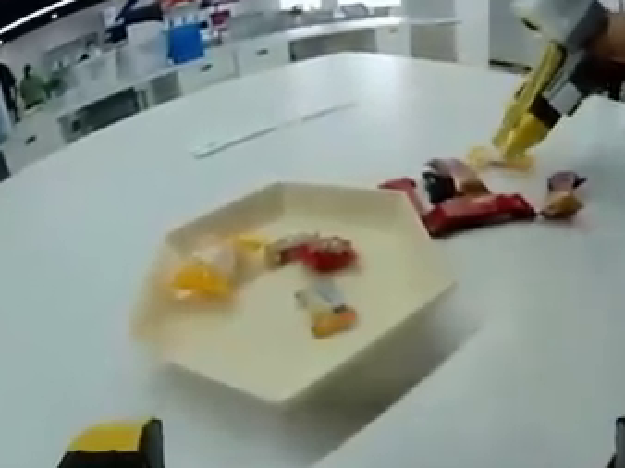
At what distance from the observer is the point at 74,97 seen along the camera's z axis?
195.7cm

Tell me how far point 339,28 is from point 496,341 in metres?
3.195

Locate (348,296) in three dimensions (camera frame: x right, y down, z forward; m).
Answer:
(0.023, 0.041, 0.253)

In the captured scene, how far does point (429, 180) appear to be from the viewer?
363 mm

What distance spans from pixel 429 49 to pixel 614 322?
167.06 inches

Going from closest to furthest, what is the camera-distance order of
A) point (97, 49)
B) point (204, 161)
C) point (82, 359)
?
point (82, 359) < point (204, 161) < point (97, 49)

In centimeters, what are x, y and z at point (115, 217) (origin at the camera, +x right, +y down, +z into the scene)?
(-24.7, -2.3, 44.2)

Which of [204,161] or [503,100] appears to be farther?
[503,100]

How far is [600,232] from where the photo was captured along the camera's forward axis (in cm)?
27.0

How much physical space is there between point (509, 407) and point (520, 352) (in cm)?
4.0

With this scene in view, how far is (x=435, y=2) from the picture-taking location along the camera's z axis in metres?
4.089

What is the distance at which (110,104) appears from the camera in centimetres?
271.4

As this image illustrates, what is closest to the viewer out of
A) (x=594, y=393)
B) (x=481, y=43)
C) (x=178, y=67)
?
(x=594, y=393)

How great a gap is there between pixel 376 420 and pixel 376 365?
36 mm

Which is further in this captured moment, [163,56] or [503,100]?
[163,56]

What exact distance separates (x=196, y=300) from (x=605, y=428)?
265 millimetres

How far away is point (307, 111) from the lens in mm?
665

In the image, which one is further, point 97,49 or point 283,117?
point 97,49

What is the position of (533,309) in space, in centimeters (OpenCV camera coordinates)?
(14.0, 4.8, 21.8)

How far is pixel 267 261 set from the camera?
0.297 meters

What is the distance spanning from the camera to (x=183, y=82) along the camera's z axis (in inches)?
87.91

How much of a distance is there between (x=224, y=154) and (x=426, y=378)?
0.444 metres

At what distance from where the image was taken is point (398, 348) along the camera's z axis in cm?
21.6
